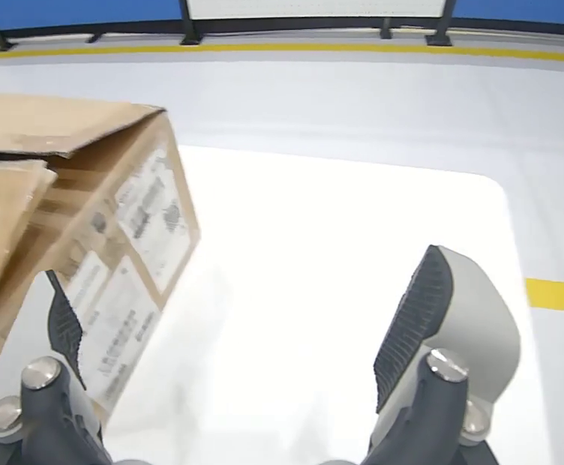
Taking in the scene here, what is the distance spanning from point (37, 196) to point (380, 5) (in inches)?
90.91

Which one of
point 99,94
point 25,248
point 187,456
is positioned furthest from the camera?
point 99,94

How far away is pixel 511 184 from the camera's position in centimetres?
133.7

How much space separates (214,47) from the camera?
2.140m

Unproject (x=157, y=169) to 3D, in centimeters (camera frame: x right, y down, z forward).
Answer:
(-10.6, -5.1, 30.0)

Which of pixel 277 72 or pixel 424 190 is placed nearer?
pixel 424 190

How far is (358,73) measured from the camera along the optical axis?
1.872 m

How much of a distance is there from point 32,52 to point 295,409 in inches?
112.78

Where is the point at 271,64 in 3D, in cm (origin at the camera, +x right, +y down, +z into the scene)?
(-6.2, -90.7, 197.3)

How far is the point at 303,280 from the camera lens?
1.225ft

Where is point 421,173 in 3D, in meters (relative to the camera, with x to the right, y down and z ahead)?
(0.175, -0.072, 0.472)

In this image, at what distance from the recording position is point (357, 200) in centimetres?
44.4

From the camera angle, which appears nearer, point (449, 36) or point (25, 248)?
point (25, 248)

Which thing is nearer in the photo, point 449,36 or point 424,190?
point 424,190

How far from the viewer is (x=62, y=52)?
2.206 meters

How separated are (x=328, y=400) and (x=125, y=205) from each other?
223 millimetres

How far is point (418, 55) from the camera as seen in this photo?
1991mm

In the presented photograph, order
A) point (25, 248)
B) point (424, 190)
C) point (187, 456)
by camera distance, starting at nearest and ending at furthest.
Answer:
point (25, 248), point (187, 456), point (424, 190)

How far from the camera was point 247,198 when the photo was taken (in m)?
0.453

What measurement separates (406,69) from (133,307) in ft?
6.504

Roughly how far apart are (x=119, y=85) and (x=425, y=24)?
1.754 metres

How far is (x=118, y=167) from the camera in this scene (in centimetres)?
25.4

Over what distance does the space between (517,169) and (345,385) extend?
4.597 feet
